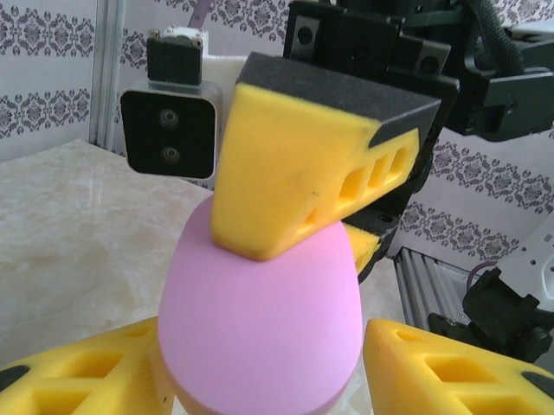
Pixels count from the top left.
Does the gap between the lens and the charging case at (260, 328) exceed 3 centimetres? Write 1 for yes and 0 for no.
1
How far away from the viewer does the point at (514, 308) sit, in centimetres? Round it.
38 centimetres
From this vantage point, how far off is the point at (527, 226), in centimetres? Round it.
67 centimetres
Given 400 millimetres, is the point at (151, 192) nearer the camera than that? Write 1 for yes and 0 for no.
0
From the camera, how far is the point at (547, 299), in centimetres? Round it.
35 centimetres
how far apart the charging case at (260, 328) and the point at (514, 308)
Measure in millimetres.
423 millimetres
